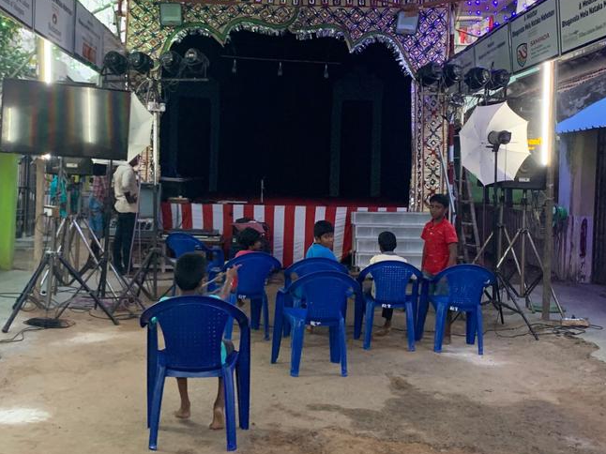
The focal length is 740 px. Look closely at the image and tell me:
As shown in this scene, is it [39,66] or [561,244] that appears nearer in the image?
[39,66]

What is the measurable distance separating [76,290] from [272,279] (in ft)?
10.5

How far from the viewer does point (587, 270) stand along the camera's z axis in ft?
36.8

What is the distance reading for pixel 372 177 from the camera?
13707mm

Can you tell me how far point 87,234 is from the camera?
24.1 feet

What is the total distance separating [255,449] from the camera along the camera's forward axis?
386 centimetres

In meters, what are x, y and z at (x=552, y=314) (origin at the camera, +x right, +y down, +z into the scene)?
(2.67, 0.93, 8.02)

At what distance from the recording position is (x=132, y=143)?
7.70 metres

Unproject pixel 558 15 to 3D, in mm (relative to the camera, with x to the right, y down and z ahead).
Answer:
(2079, -1723, 6006)

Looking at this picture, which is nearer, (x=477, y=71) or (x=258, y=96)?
(x=477, y=71)

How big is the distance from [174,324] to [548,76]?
5048 millimetres

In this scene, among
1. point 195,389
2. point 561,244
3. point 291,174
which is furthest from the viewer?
point 291,174

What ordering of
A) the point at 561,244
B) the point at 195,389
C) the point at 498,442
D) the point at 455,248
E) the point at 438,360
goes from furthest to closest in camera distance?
the point at 561,244 > the point at 455,248 > the point at 438,360 > the point at 195,389 > the point at 498,442

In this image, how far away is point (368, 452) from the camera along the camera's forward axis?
153 inches

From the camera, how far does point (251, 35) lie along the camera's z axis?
12.7 m

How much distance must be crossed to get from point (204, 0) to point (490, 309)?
6.07 metres

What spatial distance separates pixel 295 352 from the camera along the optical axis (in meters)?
5.45

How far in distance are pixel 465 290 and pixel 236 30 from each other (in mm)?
6594

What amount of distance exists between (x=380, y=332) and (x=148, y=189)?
14.3 feet

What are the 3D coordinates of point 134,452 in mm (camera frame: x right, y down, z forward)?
(-849, 1134, 3768)

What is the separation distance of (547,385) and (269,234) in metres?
6.08

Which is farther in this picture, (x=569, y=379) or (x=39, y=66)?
(x=39, y=66)

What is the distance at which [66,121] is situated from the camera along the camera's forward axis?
6519mm
